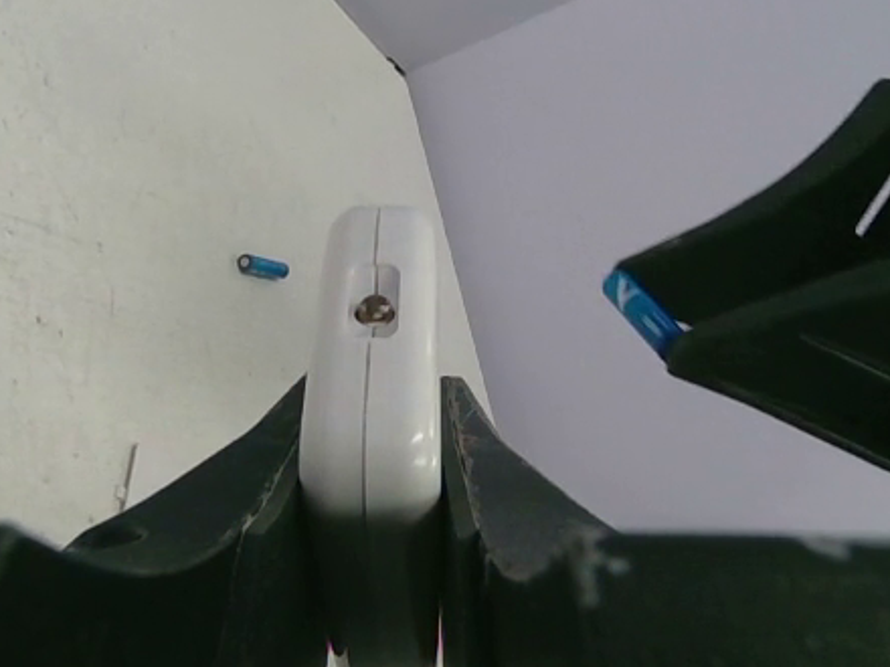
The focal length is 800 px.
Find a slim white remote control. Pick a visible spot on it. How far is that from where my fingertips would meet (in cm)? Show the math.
Where the fingertips would meet: at (387, 387), depth ≈ 14.9 cm
Slim white remote control: at (377, 370), depth ≈ 9.6 cm
Ahead = object depth − fingertip depth = 9.6 − 14.9 = -5.3 cm
Right of the fingertips ≈ 0.1 cm
Down from the fingertips ≈ -0.8 cm
Distance = √(ahead² + right² + down²) = √((-5.3)² + 0.1² + (-0.8)²) = 5.4 cm
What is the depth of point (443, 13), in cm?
91.9
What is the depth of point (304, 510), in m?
0.082
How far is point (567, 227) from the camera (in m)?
0.894
